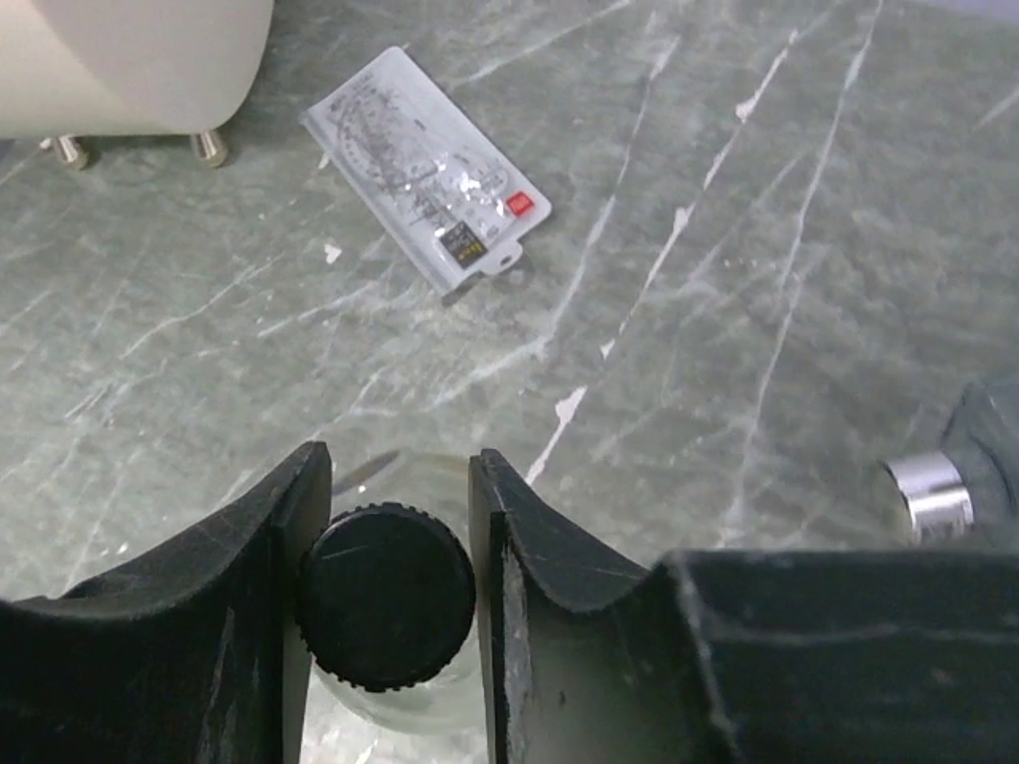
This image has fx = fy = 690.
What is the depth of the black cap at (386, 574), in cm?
11.2
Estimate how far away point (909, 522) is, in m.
0.252
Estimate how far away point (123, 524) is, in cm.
42.2
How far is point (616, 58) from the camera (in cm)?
41.2
